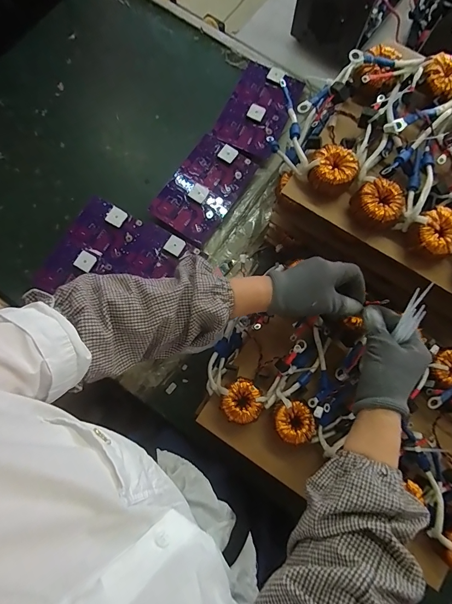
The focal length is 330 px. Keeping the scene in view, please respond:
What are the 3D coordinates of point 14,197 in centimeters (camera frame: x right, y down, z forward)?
(-41.6, -20.6, 65.5)

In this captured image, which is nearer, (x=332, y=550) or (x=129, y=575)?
(x=129, y=575)

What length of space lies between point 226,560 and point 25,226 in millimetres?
651

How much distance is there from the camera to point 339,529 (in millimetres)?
294

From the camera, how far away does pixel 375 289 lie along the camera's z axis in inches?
20.14

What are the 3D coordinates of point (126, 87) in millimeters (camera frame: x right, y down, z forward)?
(-209, -449, 699)

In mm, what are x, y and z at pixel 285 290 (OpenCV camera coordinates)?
(72, -13, 400)

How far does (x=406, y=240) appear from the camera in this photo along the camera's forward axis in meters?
0.43

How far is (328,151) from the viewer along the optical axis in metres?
0.43

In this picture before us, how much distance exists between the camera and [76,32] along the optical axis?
735 mm

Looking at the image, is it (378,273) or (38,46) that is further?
(38,46)

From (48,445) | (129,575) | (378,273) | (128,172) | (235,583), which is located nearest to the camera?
(129,575)

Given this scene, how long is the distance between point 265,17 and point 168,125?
1.105 feet

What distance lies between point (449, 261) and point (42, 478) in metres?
0.50

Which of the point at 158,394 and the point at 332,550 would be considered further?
the point at 158,394

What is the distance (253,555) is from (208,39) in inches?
37.69

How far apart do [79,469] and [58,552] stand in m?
0.04

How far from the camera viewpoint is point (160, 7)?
0.77 metres

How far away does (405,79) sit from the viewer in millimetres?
457

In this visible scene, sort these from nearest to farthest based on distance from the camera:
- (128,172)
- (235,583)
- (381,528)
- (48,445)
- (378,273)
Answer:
(48,445)
(381,528)
(235,583)
(378,273)
(128,172)

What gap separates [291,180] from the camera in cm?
46.7

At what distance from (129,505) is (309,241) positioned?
1.447 ft

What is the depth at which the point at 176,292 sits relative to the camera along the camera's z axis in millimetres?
373
